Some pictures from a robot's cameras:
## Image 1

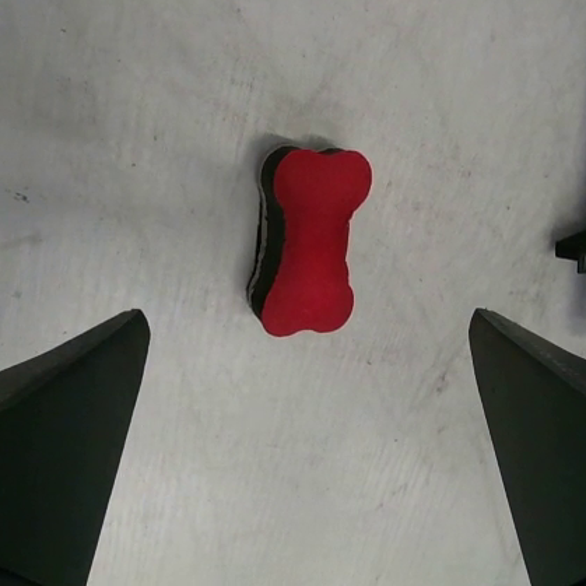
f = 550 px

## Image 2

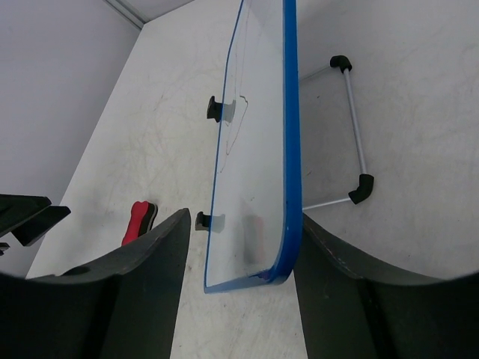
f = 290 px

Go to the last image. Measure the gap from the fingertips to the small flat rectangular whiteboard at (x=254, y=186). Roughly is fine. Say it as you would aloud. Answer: two centimetres
